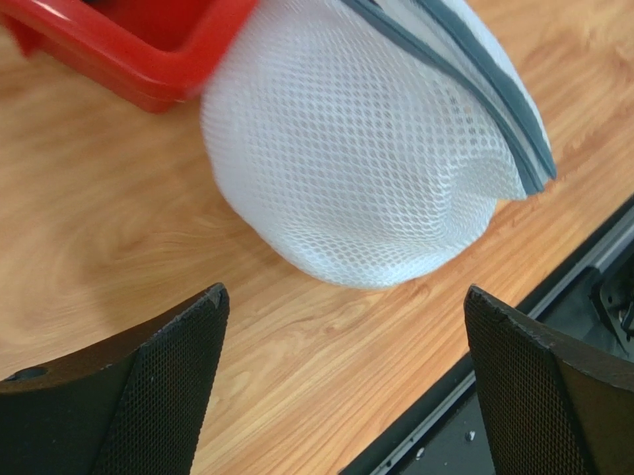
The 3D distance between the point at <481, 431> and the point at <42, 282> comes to 11.1 inches.
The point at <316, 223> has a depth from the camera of 7.6 inches.
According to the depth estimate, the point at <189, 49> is 6.4 inches from the camera.
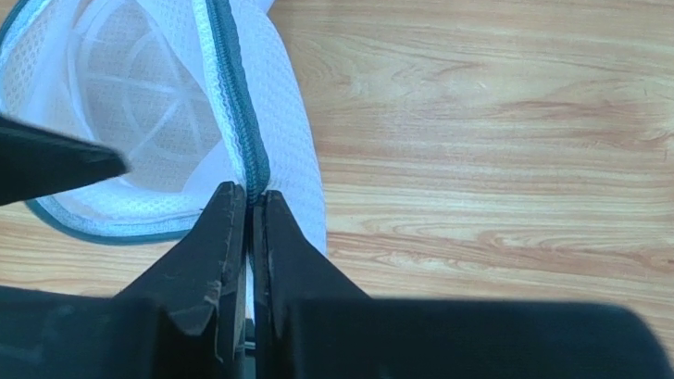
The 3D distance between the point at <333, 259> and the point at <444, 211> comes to 3.2 inches.
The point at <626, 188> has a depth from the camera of 16.0 inches.
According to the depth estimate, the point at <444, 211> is 16.1 inches from the camera.
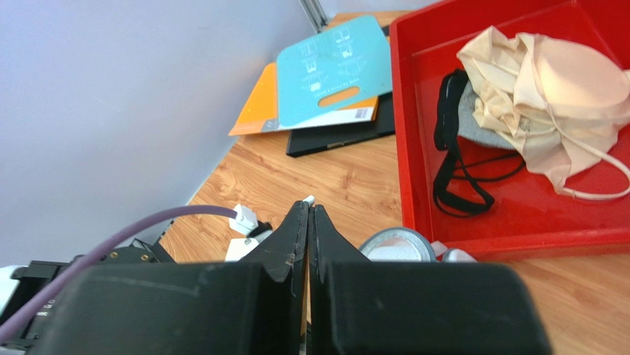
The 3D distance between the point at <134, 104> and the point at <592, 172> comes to 28.7 inches.
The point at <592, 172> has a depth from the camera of 14.0 inches.
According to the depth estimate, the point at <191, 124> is 27.9 inches from the camera.
